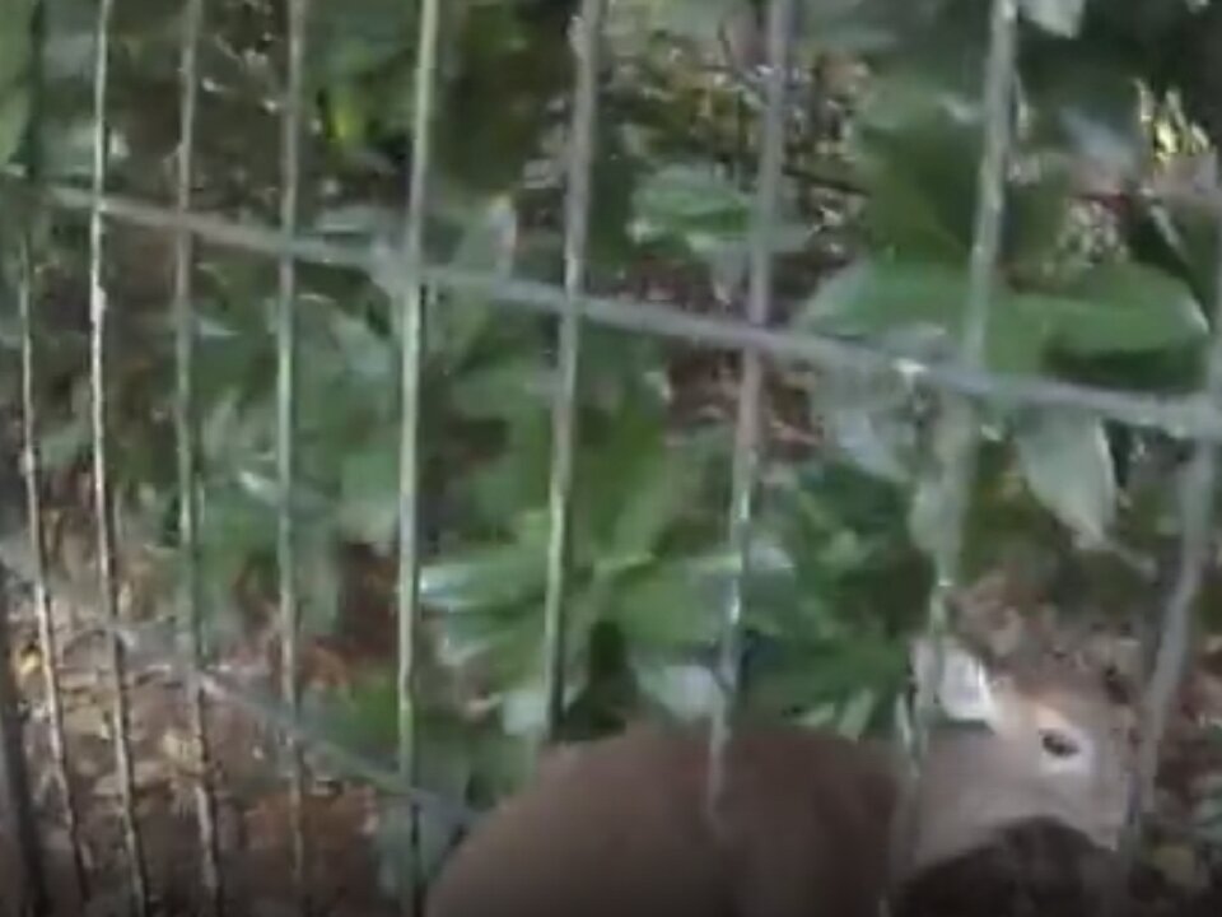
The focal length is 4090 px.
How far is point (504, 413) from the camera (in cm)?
253.8
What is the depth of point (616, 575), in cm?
246.9
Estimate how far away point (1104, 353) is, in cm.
219.7
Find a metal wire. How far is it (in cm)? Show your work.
Location: (290, 726)
Endpoints: (94, 625), (472, 824)
Size in the image = sqrt((472 - 94)^2 + (824 - 625)^2) = 427 px
Actual size ≈ 28.0 cm
Depth = focal length * actual size / size in the image = 4090 * 28.0 / 427 = 268.2 cm
